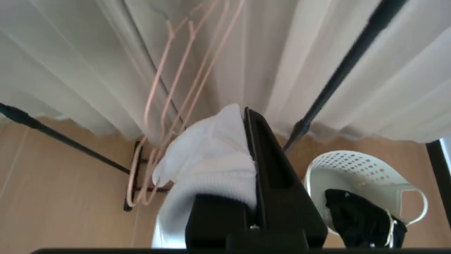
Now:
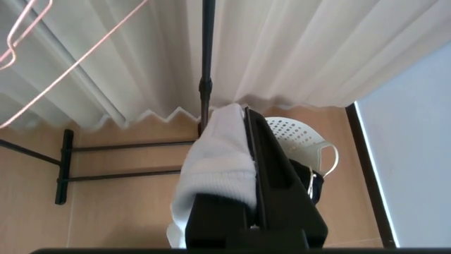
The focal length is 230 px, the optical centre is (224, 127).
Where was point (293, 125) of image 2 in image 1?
[367, 160]
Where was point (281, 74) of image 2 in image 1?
[360, 107]
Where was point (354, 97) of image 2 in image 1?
[441, 133]
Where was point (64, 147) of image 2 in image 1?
[135, 158]
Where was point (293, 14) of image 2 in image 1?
[391, 50]
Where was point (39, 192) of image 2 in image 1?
[110, 197]
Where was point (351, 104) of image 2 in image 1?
[436, 141]
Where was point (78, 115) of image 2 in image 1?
[151, 130]
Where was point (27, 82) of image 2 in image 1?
[120, 102]
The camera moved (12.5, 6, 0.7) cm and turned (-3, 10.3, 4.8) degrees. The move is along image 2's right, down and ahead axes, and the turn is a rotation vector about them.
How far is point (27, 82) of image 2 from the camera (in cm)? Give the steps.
In image 1: (120, 102)
Lens distortion: small
Without the rotation = (120, 102) rotated by (3, -10.3, -4.8) degrees = (62, 98)
Parallax in x = 62 - 27 = 35 px
Pixels from centre = 62 - 224 = -162 px
Depth = (focal length × move right - pixels from centre × move ahead) / parallax = (230 × 12.5 - (-162) × 0.7) / 35 = (2875 - (-113.4)) / 35 = 2988.4 / 35 = 85.4 cm
